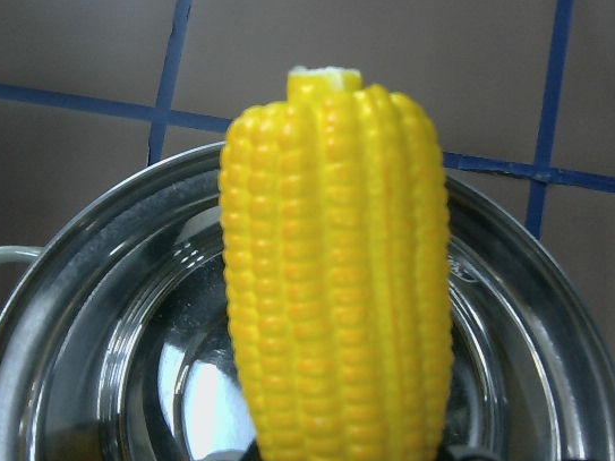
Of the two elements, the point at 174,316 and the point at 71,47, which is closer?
the point at 174,316

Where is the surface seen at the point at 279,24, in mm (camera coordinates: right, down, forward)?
(-18, -133, 340)

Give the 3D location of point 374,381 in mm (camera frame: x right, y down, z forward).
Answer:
(15, 35, 121)

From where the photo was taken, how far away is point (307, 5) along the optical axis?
0.341m

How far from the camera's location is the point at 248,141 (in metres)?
0.122

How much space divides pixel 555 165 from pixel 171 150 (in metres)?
0.240

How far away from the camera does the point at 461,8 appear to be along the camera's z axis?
0.339 m

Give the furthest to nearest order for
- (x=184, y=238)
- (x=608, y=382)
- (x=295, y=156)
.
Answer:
(x=184, y=238) > (x=608, y=382) > (x=295, y=156)

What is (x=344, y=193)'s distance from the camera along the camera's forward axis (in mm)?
118

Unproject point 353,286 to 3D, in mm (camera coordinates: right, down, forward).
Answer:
(11, 13, 120)

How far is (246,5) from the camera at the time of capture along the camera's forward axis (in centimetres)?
34.2

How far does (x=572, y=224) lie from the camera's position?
32.3 cm

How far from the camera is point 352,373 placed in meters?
0.120

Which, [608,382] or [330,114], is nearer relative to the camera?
[330,114]

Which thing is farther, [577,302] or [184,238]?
[184,238]

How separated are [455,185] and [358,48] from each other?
171 millimetres

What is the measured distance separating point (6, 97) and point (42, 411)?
23.0 centimetres

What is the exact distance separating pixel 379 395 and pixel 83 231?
0.132m

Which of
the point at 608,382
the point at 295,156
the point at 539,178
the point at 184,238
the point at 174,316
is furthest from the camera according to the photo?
the point at 539,178

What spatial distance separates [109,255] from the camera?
207 mm

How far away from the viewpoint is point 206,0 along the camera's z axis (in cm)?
34.3

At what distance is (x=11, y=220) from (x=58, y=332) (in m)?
0.167

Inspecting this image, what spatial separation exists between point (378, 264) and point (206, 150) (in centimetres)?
11.2
